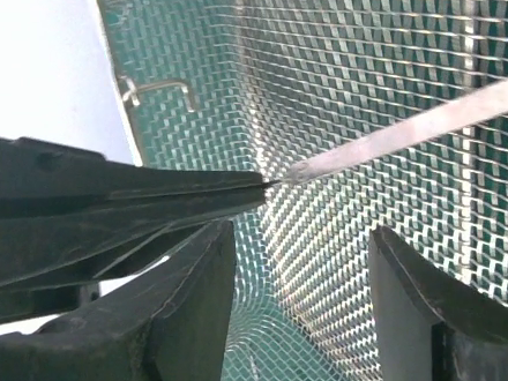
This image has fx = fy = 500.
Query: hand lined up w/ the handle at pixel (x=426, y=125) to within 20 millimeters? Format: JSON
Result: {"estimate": false}
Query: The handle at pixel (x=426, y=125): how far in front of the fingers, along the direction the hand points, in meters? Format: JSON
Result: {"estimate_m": 0.036}
